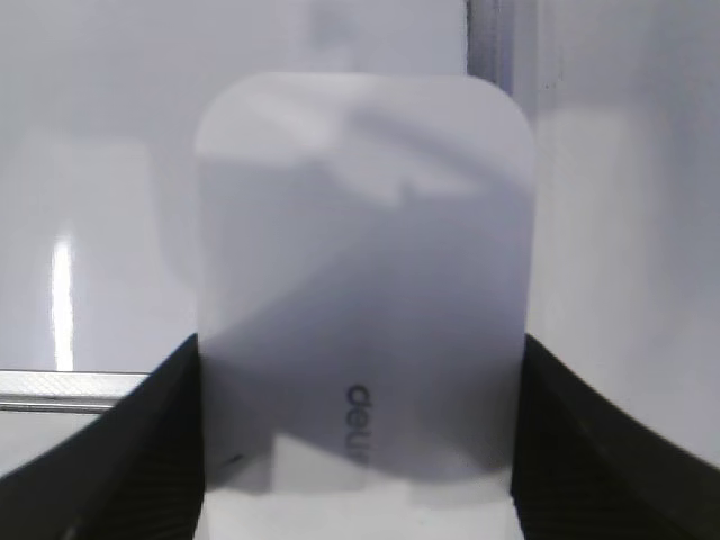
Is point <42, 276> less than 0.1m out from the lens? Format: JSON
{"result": false}
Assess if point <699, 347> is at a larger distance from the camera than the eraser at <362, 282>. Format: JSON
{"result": true}
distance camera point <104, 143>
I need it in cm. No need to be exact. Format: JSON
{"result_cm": 25}
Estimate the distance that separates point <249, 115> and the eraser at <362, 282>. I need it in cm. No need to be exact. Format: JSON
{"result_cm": 4}
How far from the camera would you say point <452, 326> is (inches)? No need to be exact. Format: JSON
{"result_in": 4}
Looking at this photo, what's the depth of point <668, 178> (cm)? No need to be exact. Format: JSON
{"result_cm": 23}
